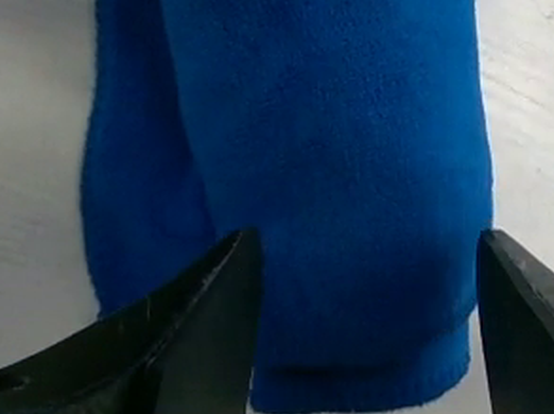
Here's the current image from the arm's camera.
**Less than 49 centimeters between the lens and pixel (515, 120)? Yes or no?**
Yes

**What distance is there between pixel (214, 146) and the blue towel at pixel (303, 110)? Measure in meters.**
0.02 meters

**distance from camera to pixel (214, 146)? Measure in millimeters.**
167 millimeters

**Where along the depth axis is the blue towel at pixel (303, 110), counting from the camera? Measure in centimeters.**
16 centimeters

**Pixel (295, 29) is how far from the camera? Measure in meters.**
0.15 meters

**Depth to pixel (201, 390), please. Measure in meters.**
0.10 meters

